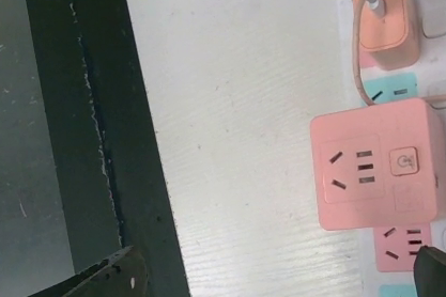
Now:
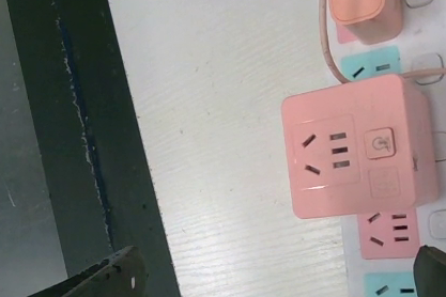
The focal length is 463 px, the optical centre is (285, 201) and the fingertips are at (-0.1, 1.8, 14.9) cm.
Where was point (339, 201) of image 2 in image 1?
[364, 214]
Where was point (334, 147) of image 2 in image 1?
[360, 164]
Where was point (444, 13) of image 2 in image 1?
out of view
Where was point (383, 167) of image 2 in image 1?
[407, 183]
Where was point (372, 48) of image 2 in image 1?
[391, 74]
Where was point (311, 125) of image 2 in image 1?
[339, 143]
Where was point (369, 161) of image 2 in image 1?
[394, 178]
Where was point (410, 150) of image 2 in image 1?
[432, 168]
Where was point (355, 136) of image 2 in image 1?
[381, 154]
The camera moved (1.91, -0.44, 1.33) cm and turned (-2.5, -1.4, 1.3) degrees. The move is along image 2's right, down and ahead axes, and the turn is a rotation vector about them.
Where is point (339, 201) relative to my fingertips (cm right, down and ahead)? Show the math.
In image 1: (364, 214)
Lens distortion: small
Without the rotation = (364, 214) rotated by (2.5, 1.4, -1.3) degrees = (376, 192)
Disparity in x = 376 − 339 = 37 px
Pixels from centre = 376 − 285 = 91 px
Depth = (focal length × move right − pixels from centre × move ahead) / disparity = (463 × 1.91 − 91 × 1.33) / 37 = (884.33 − 121.03) / 37 = 763.3 / 37 = 20.6 cm
Right of the camera = (x − centre x) × depth / focal length = (339 − 285) × 20.6 / 463 = 2.4 cm
Down from the camera = (y − centre y) × depth / focal length = (201 − 201) × 20.6 / 463 = 0.0 cm
Offset = (right, down, depth) − fingertips = (2.4, 0.0, 20.6) − (-0.1, 1.8, 14.9) = (2.5, -1.8, 5.7) cm
Between the fingers? no
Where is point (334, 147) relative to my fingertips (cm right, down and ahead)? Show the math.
In image 1: (360, 164)
Lens distortion: small
Without the rotation = (360, 164) rotated by (2.5, 1.4, -1.3) degrees = (371, 142)
Disparity in x = 371 − 334 = 37 px
Pixels from centre = 371 − 285 = 86 px
Depth = (focal length × move right − pixels from centre × move ahead) / disparity = (463 × 1.91 − 86 × 1.33) / 37 = (884.33 − 114.38) / 37 = 769.95 / 37 = 20.8 cm
Right of the camera = (x − centre x) × depth / focal length = (334 − 285) × 20.8 / 463 = 2.2 cm
Down from the camera = (y − centre y) × depth / focal length = (147 − 201) × 20.8 / 463 = -2.4 cm
Offset = (right, down, depth) − fingertips = (2.2, -2.4, 20.8) − (-0.1, 1.8, 14.9) = (2.3, -4.2, 5.9) cm
Between the fingers? no
